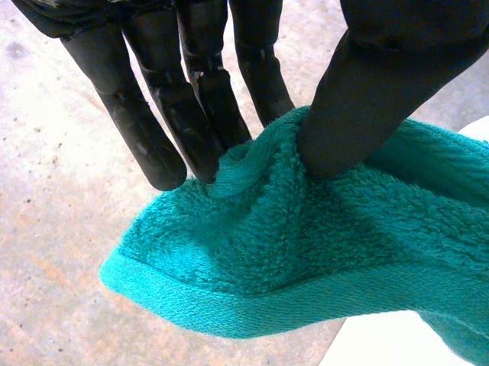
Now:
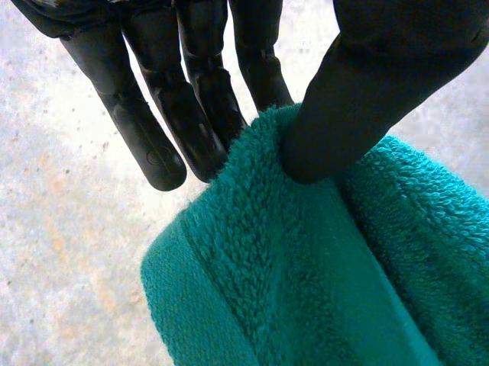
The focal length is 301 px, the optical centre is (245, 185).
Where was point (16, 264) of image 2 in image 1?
[20, 306]
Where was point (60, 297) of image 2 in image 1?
[78, 318]
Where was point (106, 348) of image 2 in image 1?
[142, 343]
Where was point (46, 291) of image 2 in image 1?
[62, 318]
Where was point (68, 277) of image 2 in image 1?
[76, 297]
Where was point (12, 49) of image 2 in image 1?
out of view
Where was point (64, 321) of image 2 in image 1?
[92, 337]
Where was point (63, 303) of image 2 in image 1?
[83, 321]
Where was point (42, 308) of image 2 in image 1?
[65, 334]
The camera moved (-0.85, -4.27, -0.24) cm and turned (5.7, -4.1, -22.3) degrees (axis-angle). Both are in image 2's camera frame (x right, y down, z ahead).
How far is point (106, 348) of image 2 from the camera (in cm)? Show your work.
In image 1: (142, 343)
Lens distortion: small
Corrected for the turn = (142, 343) rotated by (-5.7, 4.1, 22.3) degrees = (102, 328)
Parallax in y = 328 - 348 = -20 px
Pixels from centre = 328 - 185 = 143 px
Depth = (focal length × move down - pixels from centre × move ahead) / parallax = (301 × (-4.27) - 143 × (-0.24)) / (-20) = (-1285.27 - (-34.32)) / (-20) = -1250.95 / (-20) = 62.5 cm
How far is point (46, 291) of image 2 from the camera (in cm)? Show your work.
In image 1: (62, 318)
Lens distortion: small
Corrected for the turn = (62, 318) rotated by (-5.7, 4.1, 22.3) degrees = (43, 271)
Parallax in y = 271 - 291 = -20 px
Pixels from centre = 271 - 185 = 86 px
Depth = (focal length × move down - pixels from centre × move ahead) / parallax = (301 × (-4.27) - 86 × (-0.24)) / (-20) = (-1285.27 - (-20.64)) / (-20) = -1264.63 / (-20) = 63.2 cm
